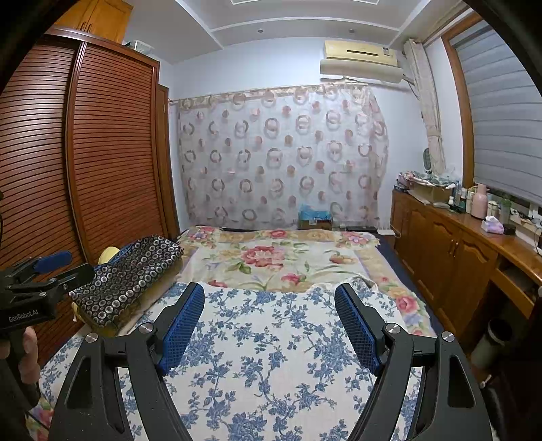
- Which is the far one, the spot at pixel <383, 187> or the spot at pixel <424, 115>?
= spot at pixel <383, 187>
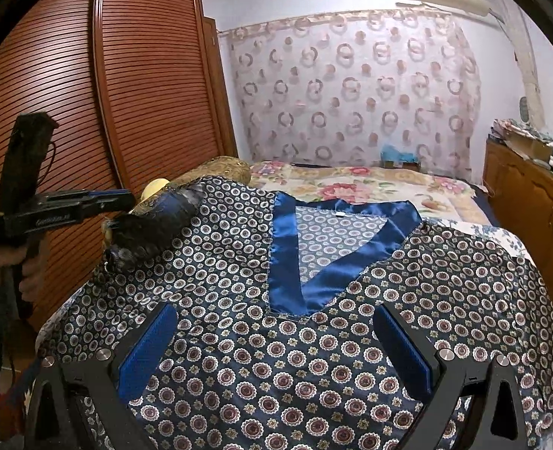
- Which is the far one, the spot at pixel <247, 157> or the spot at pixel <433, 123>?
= spot at pixel <247, 157>
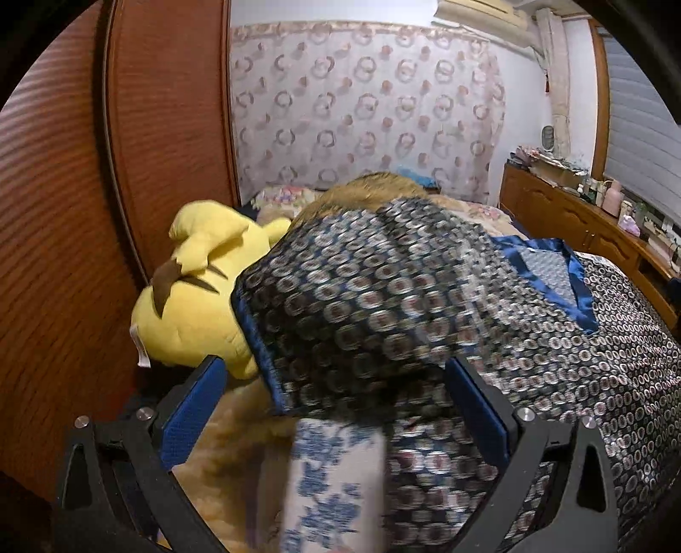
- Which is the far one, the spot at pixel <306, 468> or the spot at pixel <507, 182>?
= spot at pixel <507, 182>
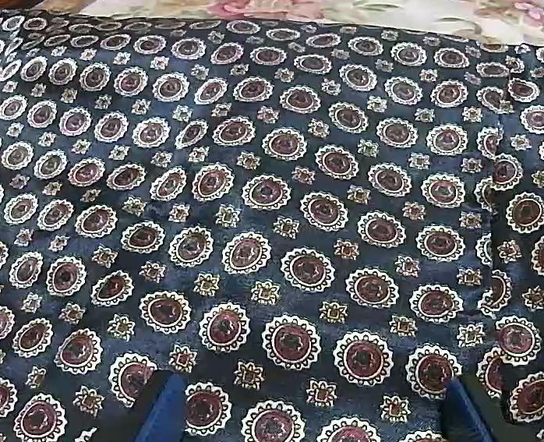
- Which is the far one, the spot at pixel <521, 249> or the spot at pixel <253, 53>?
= spot at pixel <253, 53>
